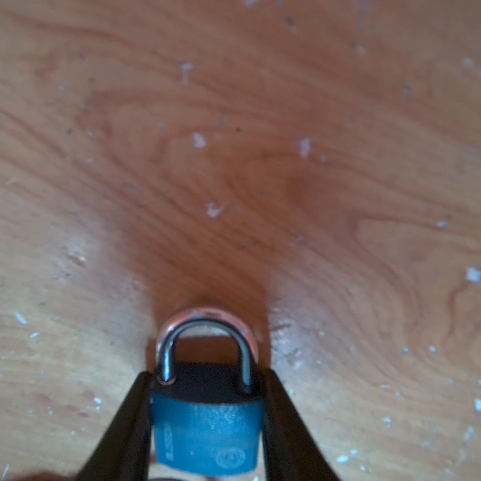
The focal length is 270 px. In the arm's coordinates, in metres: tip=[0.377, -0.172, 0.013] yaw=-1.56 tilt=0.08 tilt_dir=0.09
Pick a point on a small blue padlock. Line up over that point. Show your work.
Small blue padlock: pixel (206, 433)
Where the gripper would land: (201, 387)
Offset right in the picture ≈ 0.001 m
Offset up in the picture ≈ -0.005 m
Picture right, in the arm's axes = (cos(yaw), sin(yaw)) = (cos(-1.56), sin(-1.56)) = (0.011, -1.000)
Picture up, in the arm's axes = (-sin(yaw), cos(yaw)) = (1.000, 0.011)
Move = offset right × picture right + offset up × picture up = 0.001 × (0.011, -1.000) + (-0.005) × (1.000, 0.011) = (-0.005, -0.001) m
Target = tip + move = (0.377, -0.172) + (-0.005, -0.001) = (0.372, -0.173) m
Distance to move = √((-0.005)² + (-0.001)²) = 0.005 m
Lined up before moving (within 0.02 m)? 0.005 < 0.02, so yes
